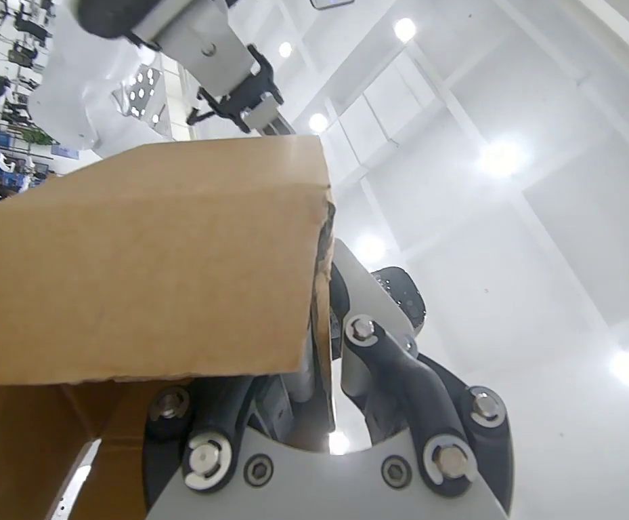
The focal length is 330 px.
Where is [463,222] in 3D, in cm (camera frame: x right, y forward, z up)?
(227.8, 483.7, 56.7)

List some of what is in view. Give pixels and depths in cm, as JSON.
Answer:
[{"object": "carton", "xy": [128, 260], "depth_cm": 6.9}]

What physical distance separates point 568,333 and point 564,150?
2438 millimetres

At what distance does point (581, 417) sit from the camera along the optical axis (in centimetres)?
402.2

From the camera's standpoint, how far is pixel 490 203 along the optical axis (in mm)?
4608

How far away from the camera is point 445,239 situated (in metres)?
5.015

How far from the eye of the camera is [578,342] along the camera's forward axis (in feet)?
13.161

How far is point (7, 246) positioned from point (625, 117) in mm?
5647

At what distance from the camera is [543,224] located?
4220mm

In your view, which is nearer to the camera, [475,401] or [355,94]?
[475,401]

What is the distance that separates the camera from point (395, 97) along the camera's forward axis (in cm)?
538.1

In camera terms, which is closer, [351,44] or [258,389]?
[258,389]

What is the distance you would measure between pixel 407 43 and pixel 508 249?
3.808 metres

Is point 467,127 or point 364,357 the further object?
point 467,127

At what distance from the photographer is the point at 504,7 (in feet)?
14.096

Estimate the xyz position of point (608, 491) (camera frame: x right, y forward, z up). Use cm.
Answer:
(381.5, 384.0, -303.3)

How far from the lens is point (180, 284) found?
0.068m

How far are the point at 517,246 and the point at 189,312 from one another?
521.3 cm
